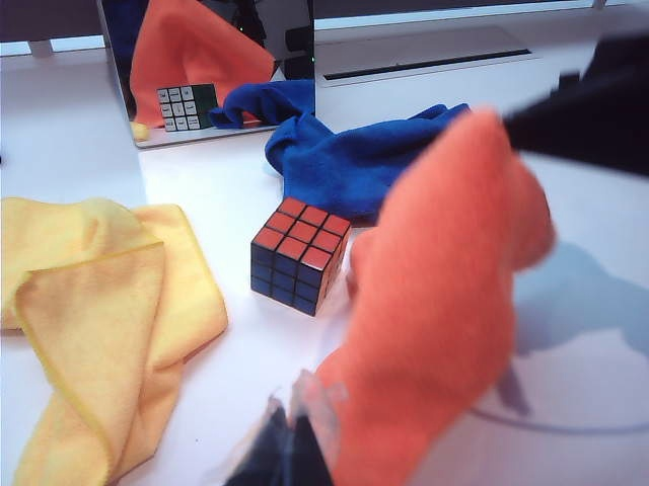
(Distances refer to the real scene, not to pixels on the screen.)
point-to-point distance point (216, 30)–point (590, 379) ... 44.3 centimetres
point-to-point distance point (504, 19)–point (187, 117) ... 64.2 centimetres
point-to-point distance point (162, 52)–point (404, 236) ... 35.4 centimetres
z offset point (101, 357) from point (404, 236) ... 9.3 centimetres
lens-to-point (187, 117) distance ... 47.1 centimetres
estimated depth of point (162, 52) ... 42.8 centimetres
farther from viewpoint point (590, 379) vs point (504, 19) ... point (504, 19)
